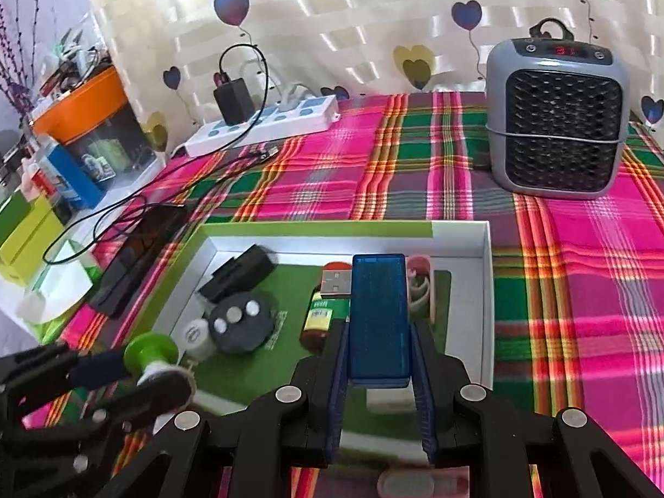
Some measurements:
Query: If the camera pans left, does the plaid cloth near (624, 313) leave the frame later or earlier than whatever is at the centre right now?
Result: earlier
Query: Suppose the box near (458, 247) moved straight down the image without any sideways drift. Would it end up in the right half of the frame?
Result: yes
Query: Were the grey fan heater exchanged with an item placed at the very middle of the picture, in which direction, left or right, would the item be carried?
Result: right
